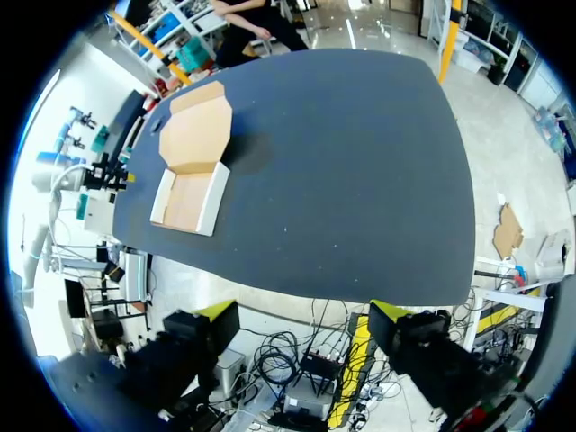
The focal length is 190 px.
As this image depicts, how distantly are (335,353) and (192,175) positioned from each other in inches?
39.82

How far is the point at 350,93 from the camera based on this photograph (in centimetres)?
33.2

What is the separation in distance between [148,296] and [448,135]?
89.70 inches

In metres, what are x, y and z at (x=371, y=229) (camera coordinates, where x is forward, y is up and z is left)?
(0.281, 0.003, -0.109)

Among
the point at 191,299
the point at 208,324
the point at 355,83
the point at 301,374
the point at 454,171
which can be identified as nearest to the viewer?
the point at 208,324

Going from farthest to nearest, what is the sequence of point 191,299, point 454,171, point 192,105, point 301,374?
point 191,299 → point 301,374 → point 192,105 → point 454,171

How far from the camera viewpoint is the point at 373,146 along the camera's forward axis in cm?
30.1

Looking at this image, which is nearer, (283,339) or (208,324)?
(208,324)

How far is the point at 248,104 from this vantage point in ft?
1.293

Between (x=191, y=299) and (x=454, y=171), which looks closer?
(x=454, y=171)

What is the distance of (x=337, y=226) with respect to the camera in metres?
0.294

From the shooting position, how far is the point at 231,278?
0.324 m

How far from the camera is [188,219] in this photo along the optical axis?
14.60 inches

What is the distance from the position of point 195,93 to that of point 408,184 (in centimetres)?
46.8

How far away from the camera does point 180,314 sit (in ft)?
0.240

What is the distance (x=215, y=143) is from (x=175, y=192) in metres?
0.193

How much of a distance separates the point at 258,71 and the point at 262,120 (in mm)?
258

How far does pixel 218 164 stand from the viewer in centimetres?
32.5

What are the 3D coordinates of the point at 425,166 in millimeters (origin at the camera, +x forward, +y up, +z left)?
(272, 115, -224)

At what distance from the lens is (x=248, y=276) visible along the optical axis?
1.038 feet

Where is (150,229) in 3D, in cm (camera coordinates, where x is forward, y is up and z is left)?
(41.3, 0.3, 42.9)

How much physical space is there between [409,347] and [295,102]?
461 millimetres
